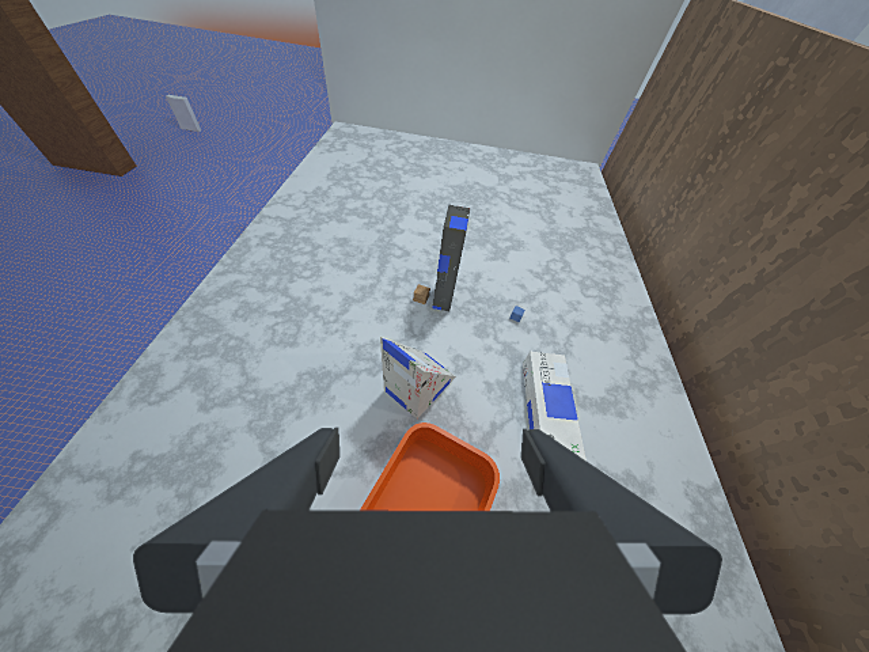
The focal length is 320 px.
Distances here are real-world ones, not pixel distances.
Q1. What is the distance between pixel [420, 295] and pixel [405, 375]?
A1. 242 millimetres

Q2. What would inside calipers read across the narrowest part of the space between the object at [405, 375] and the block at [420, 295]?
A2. 113 millimetres

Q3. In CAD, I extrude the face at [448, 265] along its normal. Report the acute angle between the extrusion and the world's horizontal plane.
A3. 0°

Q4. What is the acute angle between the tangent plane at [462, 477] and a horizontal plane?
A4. 0°

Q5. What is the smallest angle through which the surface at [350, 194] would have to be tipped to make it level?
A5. 0°

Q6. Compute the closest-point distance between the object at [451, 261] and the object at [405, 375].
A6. 105 millimetres

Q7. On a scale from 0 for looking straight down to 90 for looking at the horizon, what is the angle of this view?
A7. 37°

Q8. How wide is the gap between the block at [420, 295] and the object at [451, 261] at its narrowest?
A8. 11 millimetres

